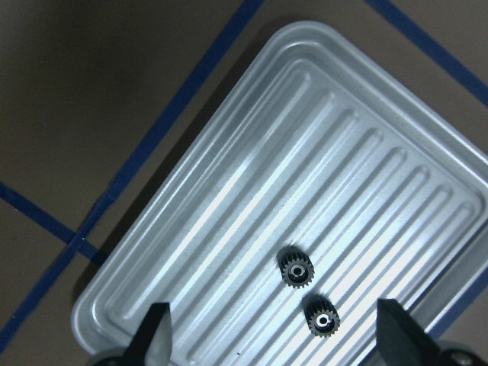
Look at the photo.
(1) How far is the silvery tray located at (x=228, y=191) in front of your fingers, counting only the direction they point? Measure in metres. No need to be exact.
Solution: About 0.08 metres.
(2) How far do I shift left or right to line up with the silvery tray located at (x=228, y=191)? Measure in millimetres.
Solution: 23 millimetres left.
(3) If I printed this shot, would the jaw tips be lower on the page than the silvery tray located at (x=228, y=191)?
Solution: Yes.
